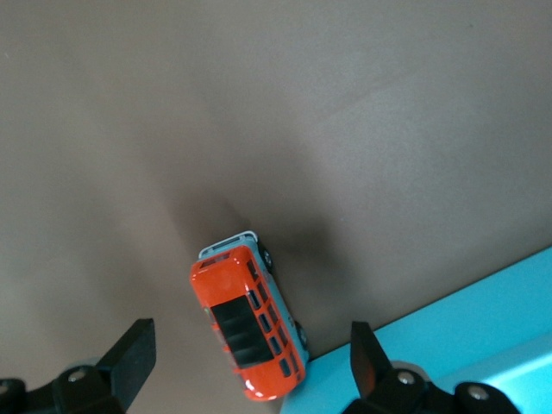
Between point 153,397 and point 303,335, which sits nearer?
point 303,335

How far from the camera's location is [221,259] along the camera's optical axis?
0.23 meters

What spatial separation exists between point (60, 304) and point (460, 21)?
39.5 centimetres

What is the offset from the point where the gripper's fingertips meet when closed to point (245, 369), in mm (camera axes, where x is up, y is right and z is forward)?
(-52, -12, 67)

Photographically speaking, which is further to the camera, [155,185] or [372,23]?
[155,185]

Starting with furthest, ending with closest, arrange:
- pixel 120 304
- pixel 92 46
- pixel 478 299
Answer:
pixel 120 304
pixel 92 46
pixel 478 299

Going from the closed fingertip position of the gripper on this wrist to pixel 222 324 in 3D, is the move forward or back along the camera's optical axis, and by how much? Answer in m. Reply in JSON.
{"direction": "forward", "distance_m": 0.065}

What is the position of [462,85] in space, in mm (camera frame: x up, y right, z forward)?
(87, 130, 234)

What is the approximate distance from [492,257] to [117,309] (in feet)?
1.02

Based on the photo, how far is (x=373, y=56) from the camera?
0.24 metres

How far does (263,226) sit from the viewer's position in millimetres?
267

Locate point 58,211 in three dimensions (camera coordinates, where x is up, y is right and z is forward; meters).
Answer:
(-0.003, -0.189, 0.284)

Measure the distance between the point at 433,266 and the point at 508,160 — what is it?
3.70 inches

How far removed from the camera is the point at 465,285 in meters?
0.26

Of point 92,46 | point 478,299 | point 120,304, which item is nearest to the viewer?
point 478,299

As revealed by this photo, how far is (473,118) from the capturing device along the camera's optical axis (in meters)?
0.24

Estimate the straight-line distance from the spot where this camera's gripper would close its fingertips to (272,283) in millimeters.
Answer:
91

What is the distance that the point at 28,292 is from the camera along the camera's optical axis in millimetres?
301

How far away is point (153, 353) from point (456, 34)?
27.0cm

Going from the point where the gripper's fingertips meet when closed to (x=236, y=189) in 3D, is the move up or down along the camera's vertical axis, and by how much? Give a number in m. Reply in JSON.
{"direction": "up", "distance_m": 0.075}

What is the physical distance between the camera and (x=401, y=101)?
0.24 m

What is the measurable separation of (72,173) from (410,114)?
0.27 metres

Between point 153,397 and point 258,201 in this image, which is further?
point 153,397

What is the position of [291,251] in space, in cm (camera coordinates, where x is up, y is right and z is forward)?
(-3.5, 1.0, 26.9)

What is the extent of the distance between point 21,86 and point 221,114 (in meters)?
0.17

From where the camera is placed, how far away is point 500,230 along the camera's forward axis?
9.76 inches

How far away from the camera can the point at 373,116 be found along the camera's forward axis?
24.4 centimetres
